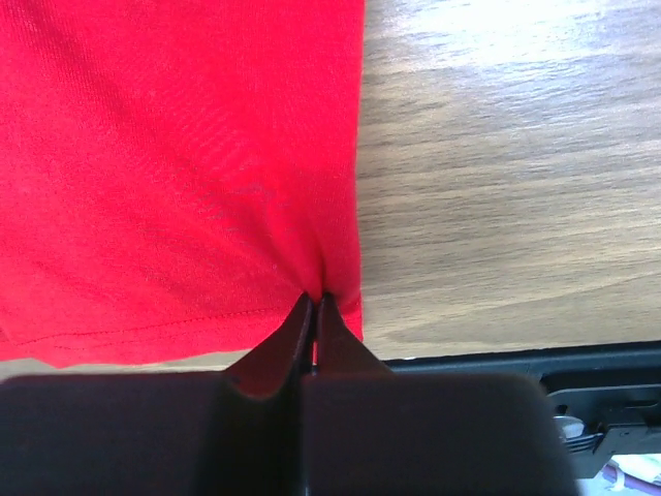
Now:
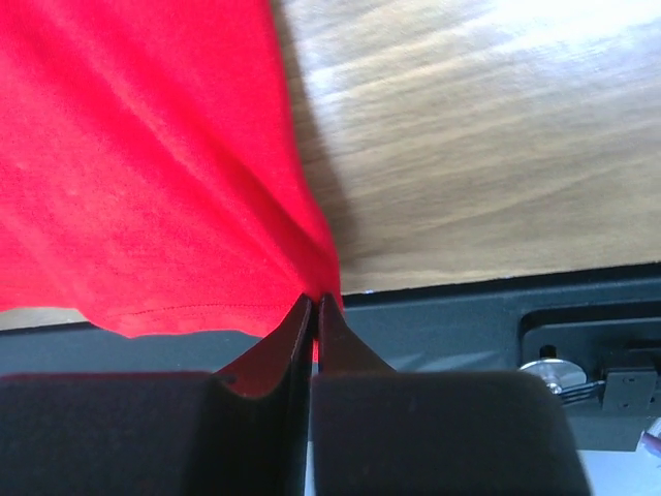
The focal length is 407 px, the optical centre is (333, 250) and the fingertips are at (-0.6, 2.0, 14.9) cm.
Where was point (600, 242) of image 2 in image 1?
[626, 324]
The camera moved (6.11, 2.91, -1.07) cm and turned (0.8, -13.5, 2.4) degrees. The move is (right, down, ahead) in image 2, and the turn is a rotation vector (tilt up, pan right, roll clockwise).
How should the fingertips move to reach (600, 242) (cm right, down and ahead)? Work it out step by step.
In image 1: (626, 324)
Lens distortion: small
Without the rotation = (626, 324) rotated by (-0.8, 13.5, -2.4) degrees = (811, 331)
Disparity in x = 811 - 600 = 211 px
Pixels from centre = 811 - 333 = 478 px
Depth = (focal length * move right - pixels from centre * move ahead) / disparity = (407 * 6.11 - 478 * (-1.07)) / 211 = (2486.77 - (-511.46)) / 211 = 2998.23 / 211 = 14.2 cm
Right of the camera ~ 9.5 cm
Down from the camera ~ -0.3 cm
From the fingertips = (right, down, depth) - fingertips = (9.5, -0.3, 14.2) - (-0.6, 2.0, 14.9) = (10.1, -2.3, -0.7) cm
Between the fingers? no
